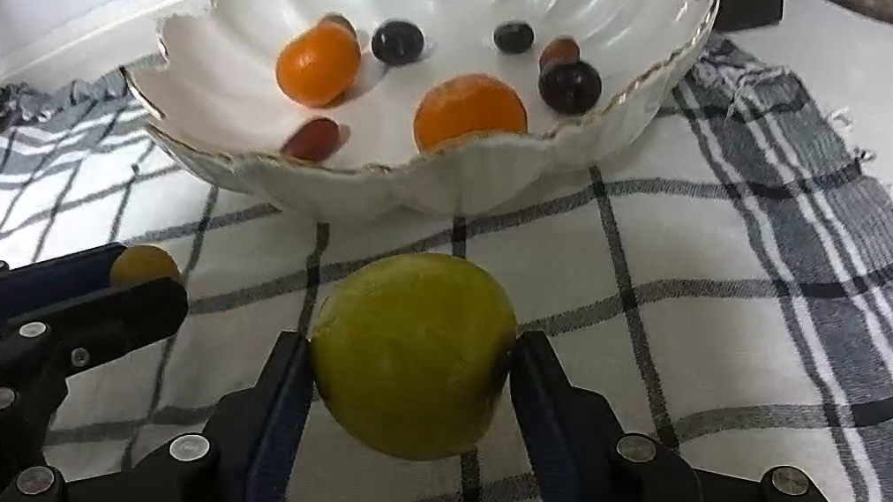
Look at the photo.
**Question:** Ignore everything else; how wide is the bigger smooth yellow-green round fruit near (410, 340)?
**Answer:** around 4.2 centimetres

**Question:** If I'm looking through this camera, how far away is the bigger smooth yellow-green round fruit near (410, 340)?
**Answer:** around 10.5 centimetres

